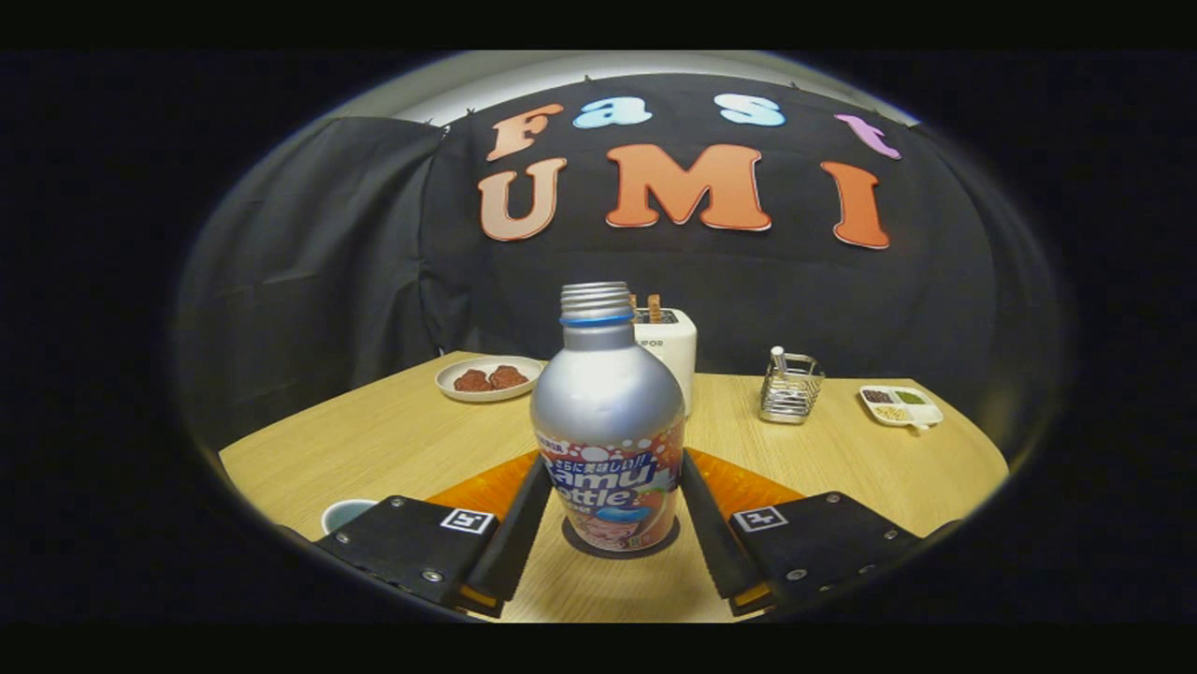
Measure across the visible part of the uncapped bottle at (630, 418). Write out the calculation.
True size ≈ 6.2 cm
Edges: (531, 408), (685, 425)
Size in the image = √((685 - 531)² + (425 - 408)²) = 155 px
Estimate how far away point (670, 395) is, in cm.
11.5
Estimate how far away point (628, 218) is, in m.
0.627
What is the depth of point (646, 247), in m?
0.640
